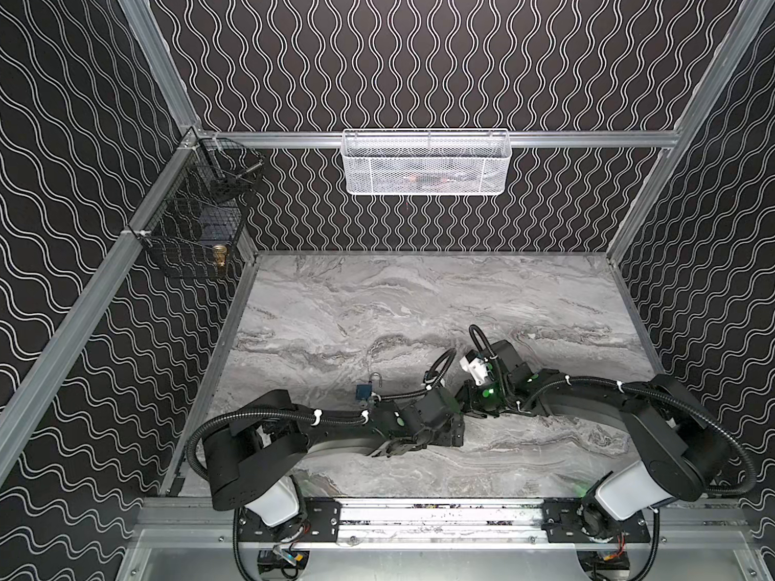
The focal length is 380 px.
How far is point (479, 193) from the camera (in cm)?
92.8
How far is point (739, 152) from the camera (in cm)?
77.8
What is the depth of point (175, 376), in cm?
87.7
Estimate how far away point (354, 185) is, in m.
0.916
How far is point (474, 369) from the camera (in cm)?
85.0
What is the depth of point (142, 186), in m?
0.771
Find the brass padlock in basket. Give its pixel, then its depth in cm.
(220, 250), 82.6 cm
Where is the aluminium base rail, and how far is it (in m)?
(361, 525), 0.768 m
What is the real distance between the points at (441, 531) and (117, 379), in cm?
67.4
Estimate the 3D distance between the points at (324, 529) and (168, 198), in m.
0.741
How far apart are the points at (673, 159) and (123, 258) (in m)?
1.239
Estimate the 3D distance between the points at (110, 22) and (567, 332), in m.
1.193
